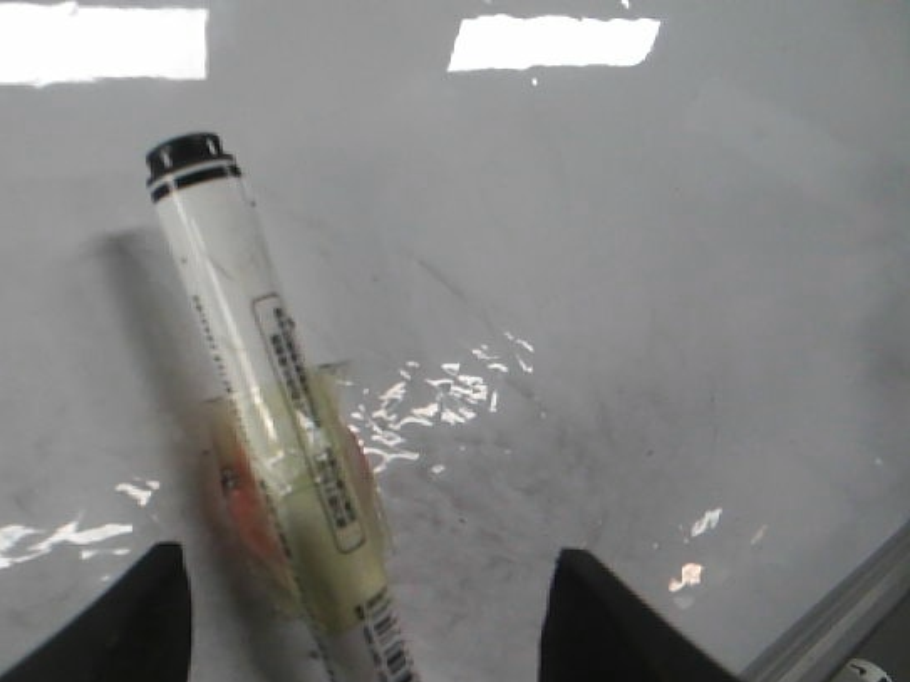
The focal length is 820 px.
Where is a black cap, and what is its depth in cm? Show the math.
Position in the image: (181, 151)
Edge pixels: (147, 165), (219, 142)
Apparent size = sqrt((219 - 147)^2 + (165 - 142)^2) = 76 px
Real size: about 1.2 cm
Depth = focal length * real size / apparent size = 820 * 1.2 / 76 = 12.9 cm
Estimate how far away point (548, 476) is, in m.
0.207
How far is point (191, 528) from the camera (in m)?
0.146
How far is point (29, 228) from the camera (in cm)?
13.9
